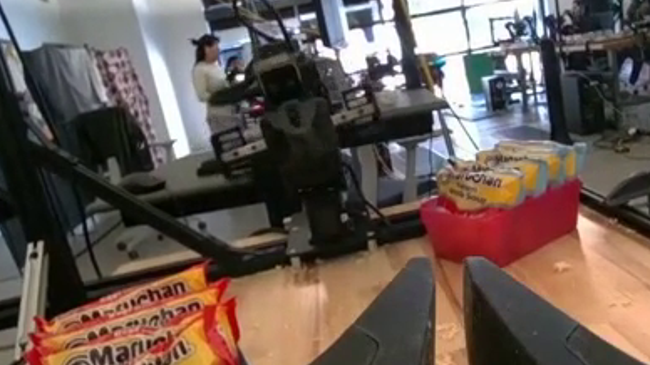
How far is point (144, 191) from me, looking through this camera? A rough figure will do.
123 cm

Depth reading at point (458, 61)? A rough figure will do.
529 cm

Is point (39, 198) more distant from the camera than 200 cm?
no

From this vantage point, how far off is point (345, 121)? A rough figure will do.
62 cm

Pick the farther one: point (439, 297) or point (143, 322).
point (439, 297)

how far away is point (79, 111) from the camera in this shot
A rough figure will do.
382 cm

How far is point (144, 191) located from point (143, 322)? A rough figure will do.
86 cm

